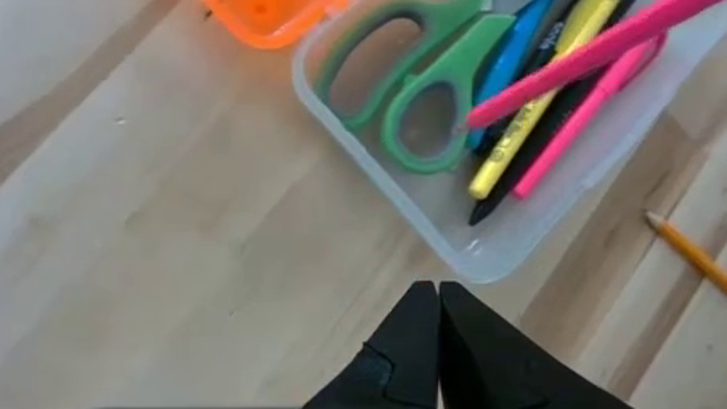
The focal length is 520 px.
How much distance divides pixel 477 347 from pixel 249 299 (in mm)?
173

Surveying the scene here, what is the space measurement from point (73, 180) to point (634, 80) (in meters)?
0.285

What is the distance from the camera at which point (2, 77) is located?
0.212 m

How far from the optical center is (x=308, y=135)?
0.241m

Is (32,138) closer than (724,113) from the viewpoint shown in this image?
Yes

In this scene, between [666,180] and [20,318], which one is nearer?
[20,318]

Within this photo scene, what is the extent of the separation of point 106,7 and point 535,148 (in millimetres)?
203

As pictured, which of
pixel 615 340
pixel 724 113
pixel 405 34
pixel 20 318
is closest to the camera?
pixel 20 318

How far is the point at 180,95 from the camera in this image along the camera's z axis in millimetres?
228

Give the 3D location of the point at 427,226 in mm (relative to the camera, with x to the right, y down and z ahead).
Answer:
(28, 10, 219)

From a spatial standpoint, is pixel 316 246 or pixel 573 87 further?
pixel 573 87

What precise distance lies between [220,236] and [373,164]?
7.4 centimetres

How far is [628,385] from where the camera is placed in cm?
28.1

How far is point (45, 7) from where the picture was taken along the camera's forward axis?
0.709 feet

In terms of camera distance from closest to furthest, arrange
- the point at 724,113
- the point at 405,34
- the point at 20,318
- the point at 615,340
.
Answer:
the point at 20,318
the point at 405,34
the point at 615,340
the point at 724,113

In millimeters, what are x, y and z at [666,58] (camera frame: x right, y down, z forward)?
(175, -84, 289)

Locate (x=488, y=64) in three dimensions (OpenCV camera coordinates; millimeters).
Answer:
(61, -68, 250)

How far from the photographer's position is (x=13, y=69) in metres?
0.213

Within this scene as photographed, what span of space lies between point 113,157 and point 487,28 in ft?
0.571

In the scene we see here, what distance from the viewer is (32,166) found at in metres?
0.213

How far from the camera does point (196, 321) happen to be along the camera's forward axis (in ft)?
0.743

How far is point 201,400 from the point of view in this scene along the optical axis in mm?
226

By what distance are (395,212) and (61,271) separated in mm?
143
